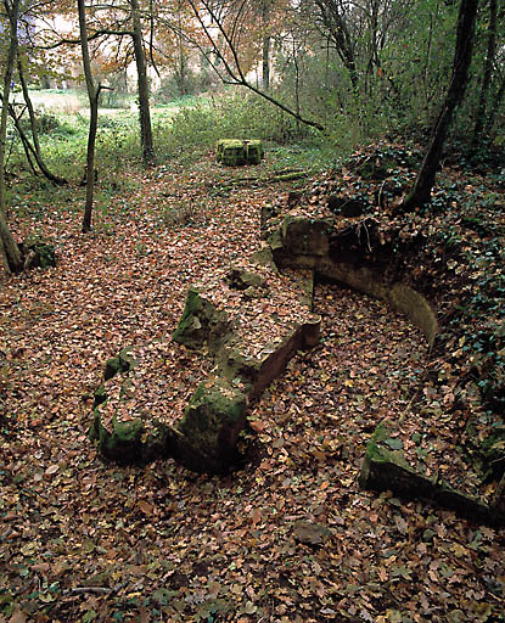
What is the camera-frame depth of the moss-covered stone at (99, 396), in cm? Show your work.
Opposite edges: (103, 384), (93, 408)
Actual span across the view ≈ 39.3 cm
Apparent span = √((103 − 93)² + (408 − 384)²) = 26 px
Focal length ≈ 400 px
Distance from the camera = focal length × actual span / apparent span = 400 × 39.3 / 26 = 604.6 cm
